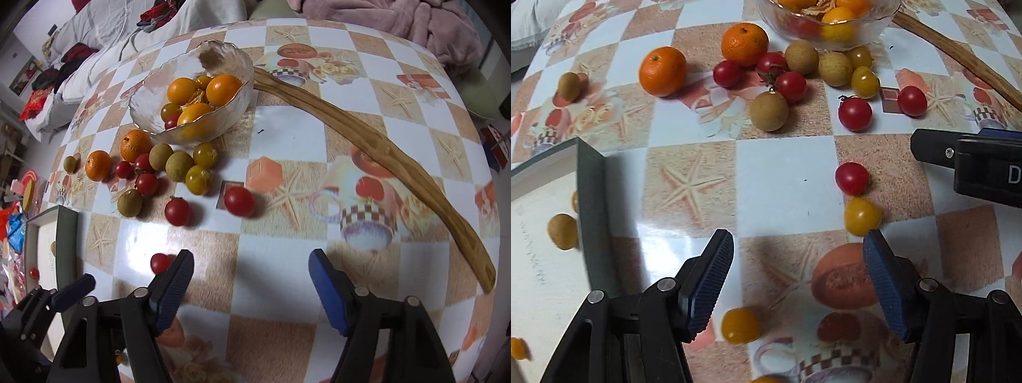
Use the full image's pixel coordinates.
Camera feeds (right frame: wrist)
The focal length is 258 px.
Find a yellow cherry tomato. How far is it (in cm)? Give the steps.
Location: (862, 216)
Edge pixels: (844, 209), (878, 226)
Size in pixels = √((878 − 844)² + (226 − 209)²) = 38 px
Actual size ≈ 2.2 cm
Depth = focal length × actual size / size in pixels = 258 × 2.2 / 38 = 14.9 cm
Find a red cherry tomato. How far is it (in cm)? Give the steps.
Location: (851, 178)
Edge pixels: (836, 170), (867, 186)
Size in pixels = √((867 − 836)² + (186 − 170)²) = 35 px
Actual size ≈ 2.1 cm
Depth = focal length × actual size / size in pixels = 258 × 2.1 / 35 = 15.5 cm
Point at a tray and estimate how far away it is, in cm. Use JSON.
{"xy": [591, 199], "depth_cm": 12.5}
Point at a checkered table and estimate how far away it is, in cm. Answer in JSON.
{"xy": [779, 174], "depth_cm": 16.3}
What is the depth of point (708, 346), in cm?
12.1
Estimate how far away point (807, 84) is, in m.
0.189
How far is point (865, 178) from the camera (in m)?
0.151
